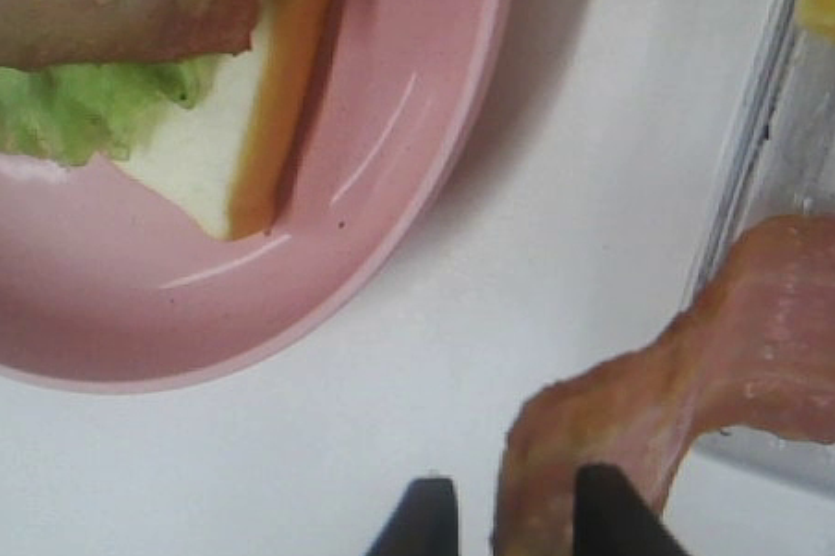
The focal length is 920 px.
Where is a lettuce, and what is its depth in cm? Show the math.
Pixel: (61, 111)
Edge pixels: (62, 66), (65, 164)
Size in the image = sqrt((65 - 62)**2 + (164 - 66)**2) = 98 px
True size ~ 2.2 cm
Distance from the camera = focal length * true size / size in the image = 920 * 2.2 / 98 = 20.7 cm
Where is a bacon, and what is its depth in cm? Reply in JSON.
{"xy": [813, 337], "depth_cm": 18.0}
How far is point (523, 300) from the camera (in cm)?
21.3
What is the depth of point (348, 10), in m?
0.201
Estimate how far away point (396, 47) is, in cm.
19.7
